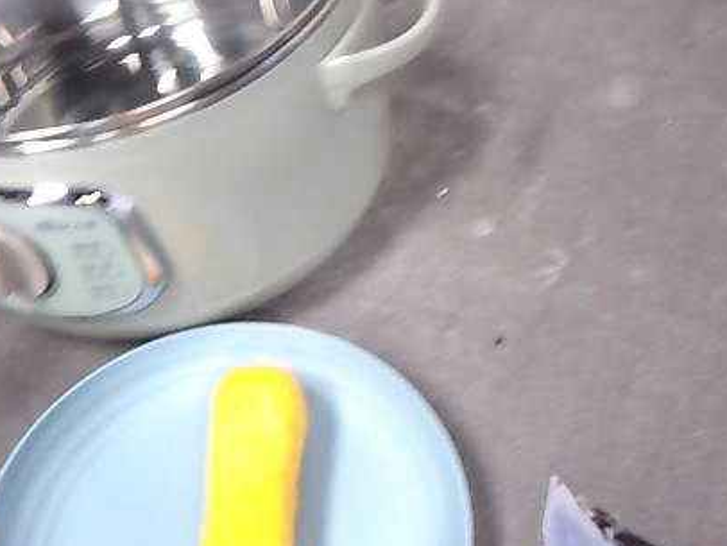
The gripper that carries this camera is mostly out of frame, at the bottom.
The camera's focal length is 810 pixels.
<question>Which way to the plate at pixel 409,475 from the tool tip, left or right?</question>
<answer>Right.</answer>
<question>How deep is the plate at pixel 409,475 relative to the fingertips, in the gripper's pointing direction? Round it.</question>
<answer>18 centimetres.</answer>
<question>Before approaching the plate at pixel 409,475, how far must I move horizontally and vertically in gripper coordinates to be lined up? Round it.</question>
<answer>Right: 6 centimetres; down: 9 centimetres.</answer>
